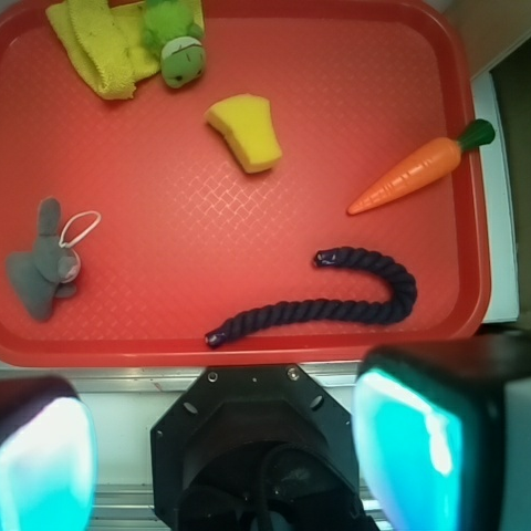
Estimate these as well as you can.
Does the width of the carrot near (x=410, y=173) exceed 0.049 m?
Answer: Nope
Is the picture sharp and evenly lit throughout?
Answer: No, the middle is fairly clear, but the glowing parts near the bottom are blurry and overexposed.
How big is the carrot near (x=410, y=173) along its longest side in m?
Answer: 0.139 m, roughly.
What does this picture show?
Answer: It shows a view from a gripper looking down at a red tray with a few small toys and household items scattered on it.
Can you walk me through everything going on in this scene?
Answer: A red tray holds a toy carrot, a dark rope, a yellow sponge-like piece, a grey plush animal with a white loop, and a green plush toy lying by a yellow cloth. Below the tray is a black mount, with glowing cyan gripper fingers reaching in on either side. Nothing is being held at the moment.
